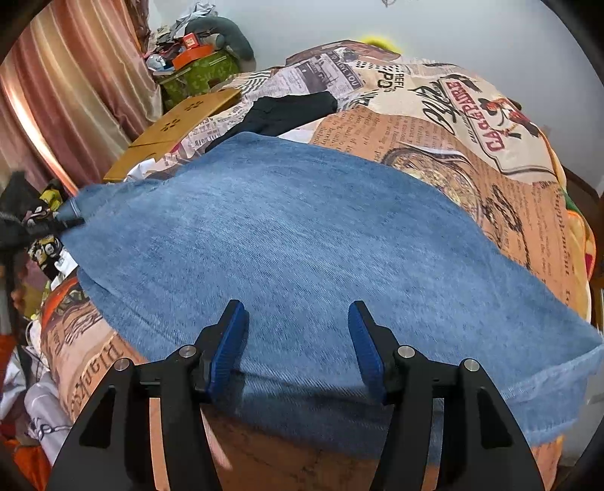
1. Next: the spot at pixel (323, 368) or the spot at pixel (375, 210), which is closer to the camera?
The spot at pixel (323, 368) is nearer the lens.
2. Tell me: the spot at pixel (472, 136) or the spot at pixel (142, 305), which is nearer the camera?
That would be the spot at pixel (142, 305).
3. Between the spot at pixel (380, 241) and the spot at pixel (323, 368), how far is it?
Close to 3.5 in.
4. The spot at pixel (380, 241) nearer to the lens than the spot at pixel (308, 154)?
Yep
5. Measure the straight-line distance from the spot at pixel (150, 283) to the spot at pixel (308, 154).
Best guess: 6.8 in.
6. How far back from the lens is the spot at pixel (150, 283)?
5.3 in from the camera.
